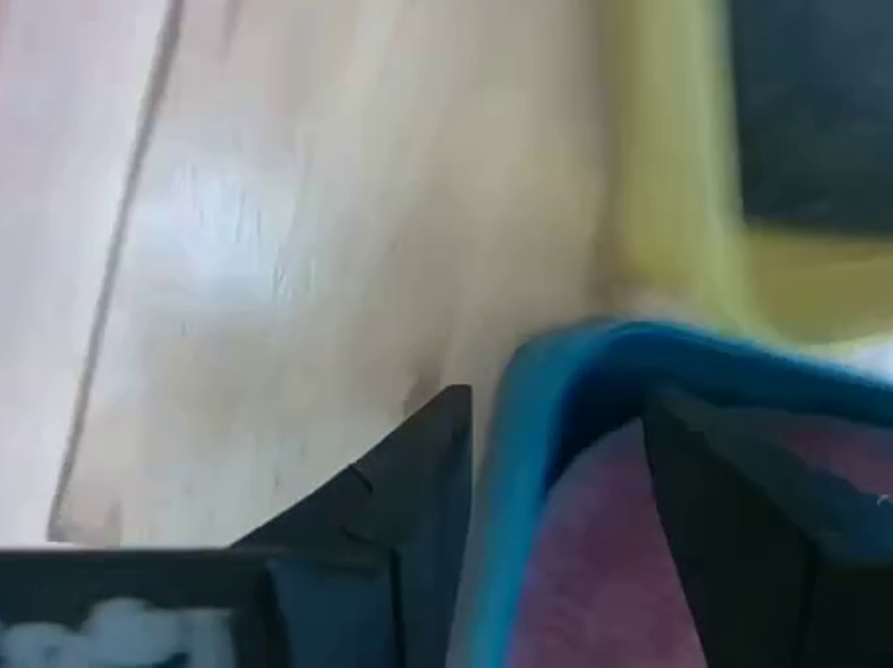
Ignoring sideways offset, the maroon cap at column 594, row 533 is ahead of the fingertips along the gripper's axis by 22 millimeters.
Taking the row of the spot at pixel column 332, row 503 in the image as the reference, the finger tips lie above it.
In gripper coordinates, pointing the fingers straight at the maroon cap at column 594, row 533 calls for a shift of 8 millimeters to the right and 41 millimeters down.
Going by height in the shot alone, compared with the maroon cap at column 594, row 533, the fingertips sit higher.
